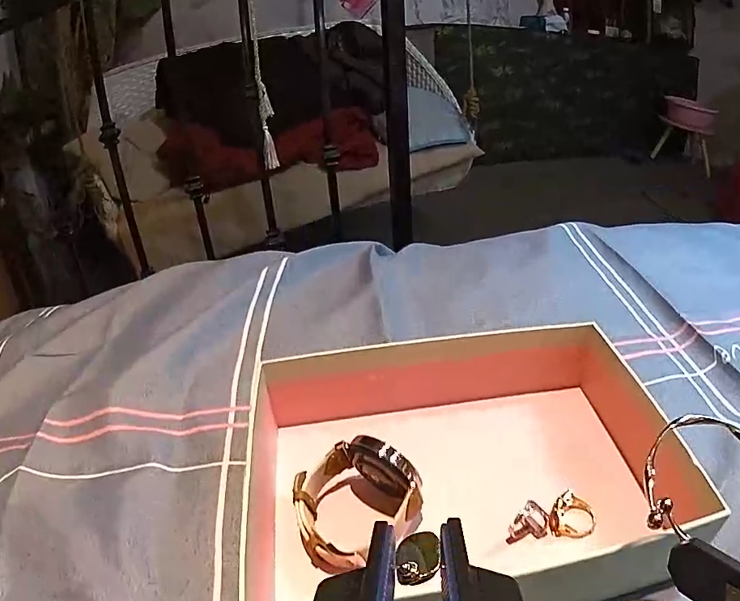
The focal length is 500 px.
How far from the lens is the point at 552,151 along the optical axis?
2.452 meters

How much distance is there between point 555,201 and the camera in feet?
6.416

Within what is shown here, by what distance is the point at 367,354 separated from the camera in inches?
10.66

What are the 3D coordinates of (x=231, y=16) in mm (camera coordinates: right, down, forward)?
(-666, -1372, 2021)

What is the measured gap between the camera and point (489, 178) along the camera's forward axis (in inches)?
87.64

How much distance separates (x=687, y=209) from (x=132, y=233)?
2148mm

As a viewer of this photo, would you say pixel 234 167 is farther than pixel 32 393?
Yes

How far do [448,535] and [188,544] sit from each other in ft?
0.556

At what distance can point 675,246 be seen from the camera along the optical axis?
456 millimetres

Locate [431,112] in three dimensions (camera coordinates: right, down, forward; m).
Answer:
(0.172, -0.585, 1.452)

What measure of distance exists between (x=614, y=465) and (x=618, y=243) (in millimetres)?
289

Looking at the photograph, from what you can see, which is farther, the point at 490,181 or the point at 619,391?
the point at 490,181

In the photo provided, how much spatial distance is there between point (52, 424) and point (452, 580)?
0.313 metres

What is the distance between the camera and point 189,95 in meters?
1.312

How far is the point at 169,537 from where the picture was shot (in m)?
0.217

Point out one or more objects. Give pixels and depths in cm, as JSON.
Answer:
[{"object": "black iron bedframe", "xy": [389, 65], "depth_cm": 76.2}, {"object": "watch", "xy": [353, 501], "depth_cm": 23.6}, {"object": "blue-grey striped bedspread", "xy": [41, 510], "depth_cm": 22.7}]

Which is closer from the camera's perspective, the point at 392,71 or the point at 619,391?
the point at 619,391

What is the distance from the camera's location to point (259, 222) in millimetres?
1251
